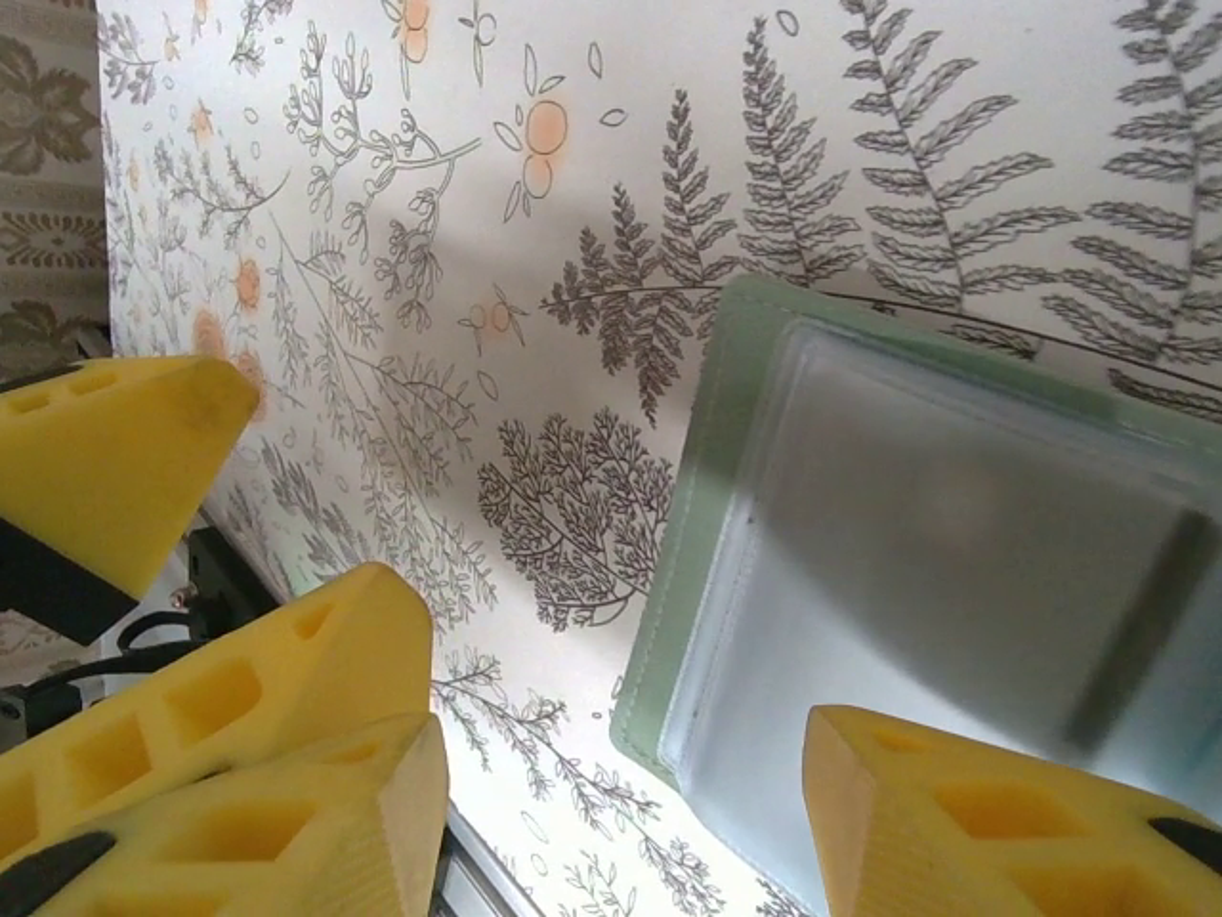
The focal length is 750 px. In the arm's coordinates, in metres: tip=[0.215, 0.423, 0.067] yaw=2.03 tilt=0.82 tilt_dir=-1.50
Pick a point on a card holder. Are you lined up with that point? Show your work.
Card holder: at (917, 535)
Spot straight below the gripper: (807, 640)
Gap right in the image ~ 0.018 m
Gap up in the image ~ 0.021 m
Image right, in the arm's axes = (cos(yaw), sin(yaw)) = (cos(2.03), sin(2.03)) = (-0.443, 0.896)
Image up, in the arm's axes = (-sin(yaw), cos(yaw)) = (-0.896, -0.443)
Move = gap right * image right + gap up * image up = 0.018 * (-0.443, 0.896) + 0.021 * (-0.896, -0.443) = (-0.027, 0.007) m
New position = tip + move = (0.215, 0.423) + (-0.027, 0.007) = (0.188, 0.430) m
Length of the move = sqrt((-0.027)**2 + 0.007**2) = 0.028 m
Lined up (within 0.02 m)? 0.028 >= 0.02, so no
